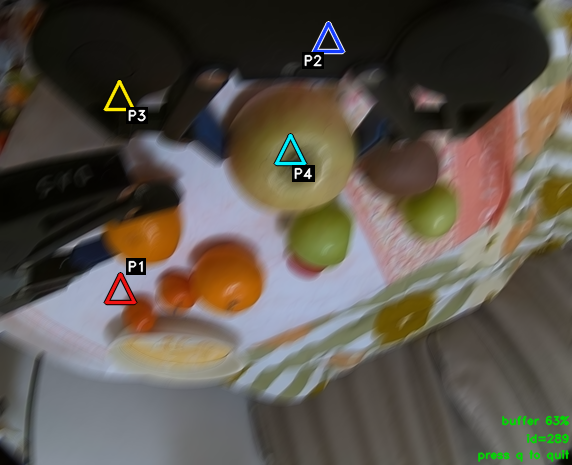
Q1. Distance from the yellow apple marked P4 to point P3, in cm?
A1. 7.6 cm

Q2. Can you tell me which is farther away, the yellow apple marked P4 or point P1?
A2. point P1

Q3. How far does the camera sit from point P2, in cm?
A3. 4.8 cm

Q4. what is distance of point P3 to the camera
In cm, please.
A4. 6.0 cm

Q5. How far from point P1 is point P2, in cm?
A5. 28.9 cm

